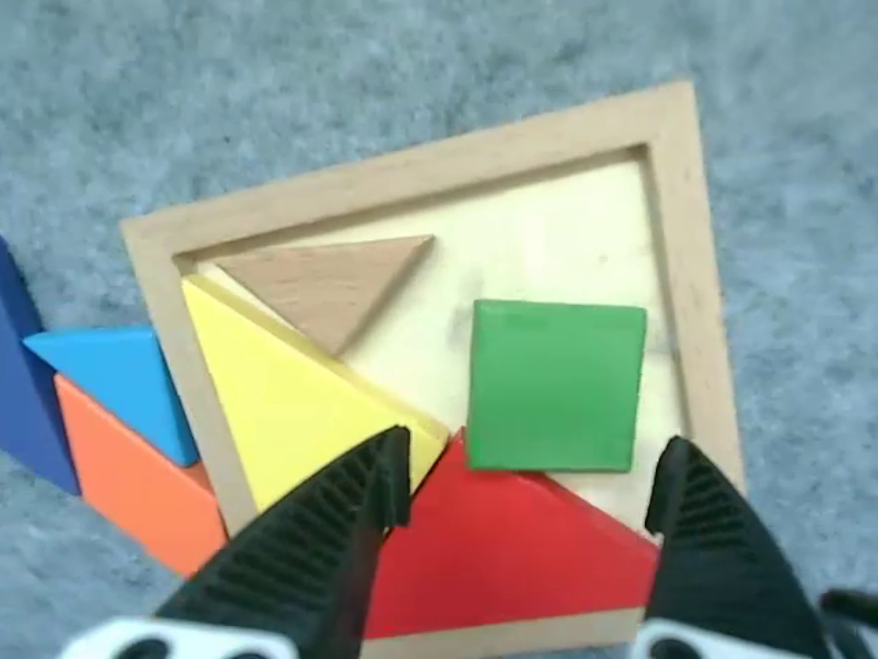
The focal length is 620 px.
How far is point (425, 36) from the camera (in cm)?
12.7
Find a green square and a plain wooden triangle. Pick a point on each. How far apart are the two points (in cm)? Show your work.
Green square: at (556, 385), depth ≈ 12.8 cm
Plain wooden triangle: at (329, 282), depth ≈ 13.2 cm
Offset in the image plane ≈ 5.2 cm
Depth offset = 13.2 − 12.8 = 0.4 cm
Distance = √(offset in the image plane² + depth offset²) = √(5.2² + 0.4²) = 5.2 cm
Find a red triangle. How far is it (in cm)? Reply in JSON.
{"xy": [508, 542], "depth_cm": 14.3}
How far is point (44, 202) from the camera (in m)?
0.145
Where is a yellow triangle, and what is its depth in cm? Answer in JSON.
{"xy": [281, 398], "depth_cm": 14.0}
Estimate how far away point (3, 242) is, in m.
0.146
